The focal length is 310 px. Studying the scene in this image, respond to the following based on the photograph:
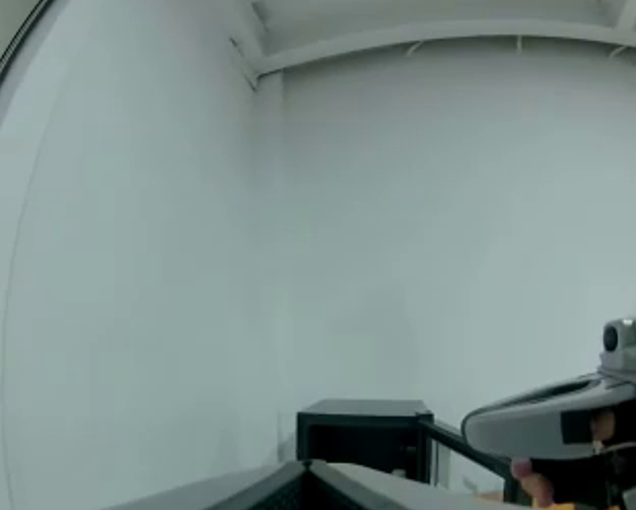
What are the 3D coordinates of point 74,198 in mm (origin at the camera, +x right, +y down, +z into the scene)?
(-535, -145, 579)

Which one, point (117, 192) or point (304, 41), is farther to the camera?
point (304, 41)

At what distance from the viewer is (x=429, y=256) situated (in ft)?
3.912

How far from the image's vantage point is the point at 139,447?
0.610 m

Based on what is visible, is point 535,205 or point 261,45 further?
point 261,45

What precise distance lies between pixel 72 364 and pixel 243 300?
2.563ft

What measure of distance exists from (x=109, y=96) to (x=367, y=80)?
1239 millimetres

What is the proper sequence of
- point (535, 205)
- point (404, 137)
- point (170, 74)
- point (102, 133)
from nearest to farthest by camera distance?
point (102, 133) → point (170, 74) → point (535, 205) → point (404, 137)

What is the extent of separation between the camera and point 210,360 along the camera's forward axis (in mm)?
977

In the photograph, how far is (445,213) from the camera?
4.022 ft

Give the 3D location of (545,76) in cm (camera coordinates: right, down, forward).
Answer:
(112.0, -92.7, 129.4)

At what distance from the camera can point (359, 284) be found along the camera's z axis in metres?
1.225

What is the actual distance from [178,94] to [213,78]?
0.302 m

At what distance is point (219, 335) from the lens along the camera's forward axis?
1.050m

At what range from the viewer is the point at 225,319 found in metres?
1.106

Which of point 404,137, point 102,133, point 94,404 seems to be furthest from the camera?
point 404,137

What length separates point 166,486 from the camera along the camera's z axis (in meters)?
0.649

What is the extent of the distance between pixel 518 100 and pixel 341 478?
5.672 feet

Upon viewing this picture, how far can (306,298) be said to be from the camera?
1262 mm

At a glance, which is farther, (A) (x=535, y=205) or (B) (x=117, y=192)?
(A) (x=535, y=205)

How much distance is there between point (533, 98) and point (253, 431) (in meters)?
1.945

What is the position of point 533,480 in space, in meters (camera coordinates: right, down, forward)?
(0.152, 0.146, 0.153)

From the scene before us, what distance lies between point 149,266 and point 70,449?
0.503 meters
